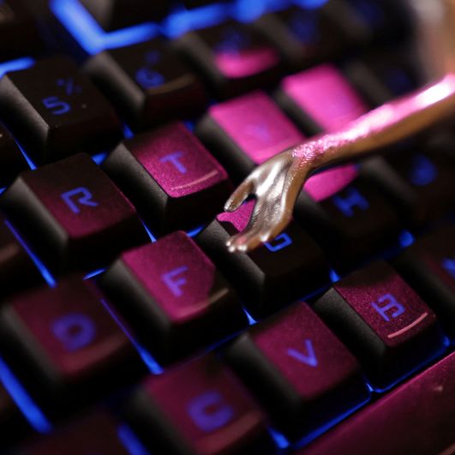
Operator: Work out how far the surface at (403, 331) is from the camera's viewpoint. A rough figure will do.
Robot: around 15 cm
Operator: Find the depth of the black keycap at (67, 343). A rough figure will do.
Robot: around 13 cm
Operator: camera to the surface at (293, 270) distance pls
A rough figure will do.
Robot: around 15 cm
